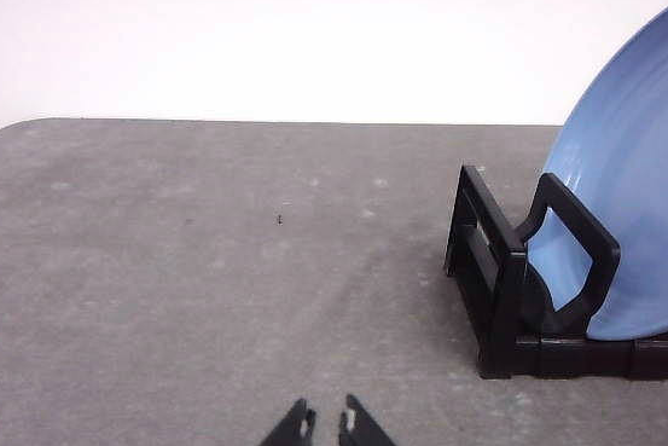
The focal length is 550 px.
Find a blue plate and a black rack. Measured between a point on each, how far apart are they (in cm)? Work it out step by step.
Blue plate: pixel (623, 151), depth ≈ 35.7 cm
Black rack: pixel (524, 337), depth ≈ 30.3 cm
Offset in the image plane ≈ 14.2 cm
Depth offset = 35.7 - 30.3 = 5.4 cm
Total distance = √(offset in the image plane² + depth offset²) = √(14.2² + 5.4²) = 15.2 cm
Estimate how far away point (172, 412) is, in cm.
28.0
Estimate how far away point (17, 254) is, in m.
0.416
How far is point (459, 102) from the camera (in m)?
0.701
